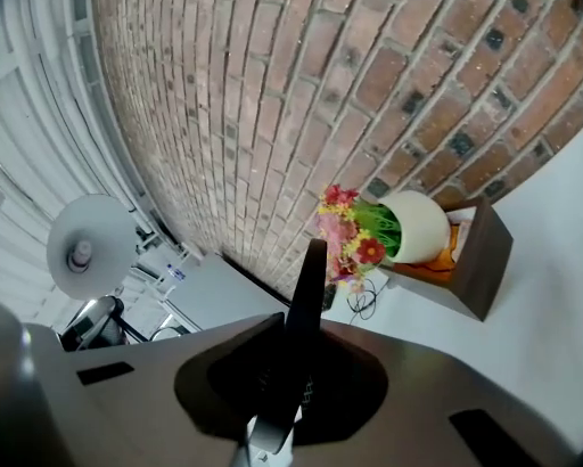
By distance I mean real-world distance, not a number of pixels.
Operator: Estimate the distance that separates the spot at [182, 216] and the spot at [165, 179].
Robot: 1.3 ft
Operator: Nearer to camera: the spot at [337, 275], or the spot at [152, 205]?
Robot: the spot at [337, 275]
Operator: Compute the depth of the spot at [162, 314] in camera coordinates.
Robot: 12.6 ft
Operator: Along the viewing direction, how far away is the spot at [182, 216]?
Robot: 4.2 ft
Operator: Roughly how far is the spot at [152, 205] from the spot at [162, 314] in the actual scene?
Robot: 12.6 ft
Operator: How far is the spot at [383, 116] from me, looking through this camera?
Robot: 0.8 ft
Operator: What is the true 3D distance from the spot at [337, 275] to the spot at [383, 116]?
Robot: 0.9 ft
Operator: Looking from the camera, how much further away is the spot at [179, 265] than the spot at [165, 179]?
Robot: 2.0 ft
